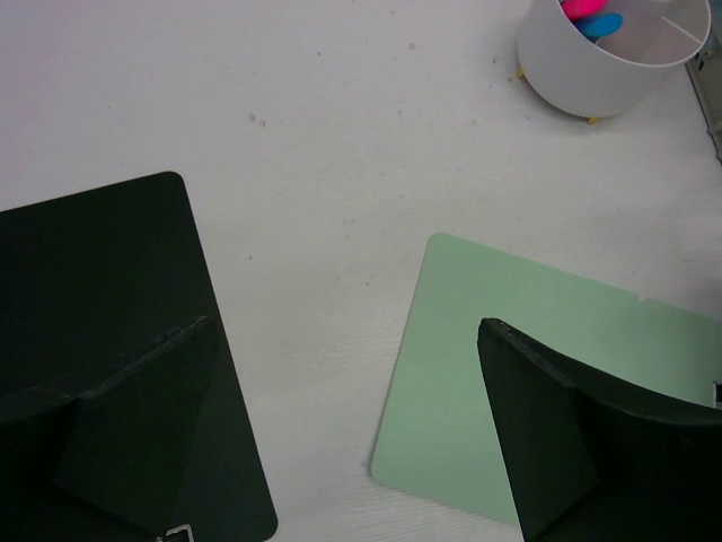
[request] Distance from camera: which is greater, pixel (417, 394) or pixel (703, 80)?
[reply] pixel (703, 80)
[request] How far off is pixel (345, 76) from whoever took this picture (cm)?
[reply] 43.5
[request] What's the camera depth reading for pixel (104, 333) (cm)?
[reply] 34.1
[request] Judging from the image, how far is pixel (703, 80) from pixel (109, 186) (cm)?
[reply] 62.3
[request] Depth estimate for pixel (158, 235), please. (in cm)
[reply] 36.8
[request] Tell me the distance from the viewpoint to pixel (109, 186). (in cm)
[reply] 37.4
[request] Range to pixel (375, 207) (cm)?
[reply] 39.9
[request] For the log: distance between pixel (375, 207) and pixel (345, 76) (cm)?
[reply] 14.3
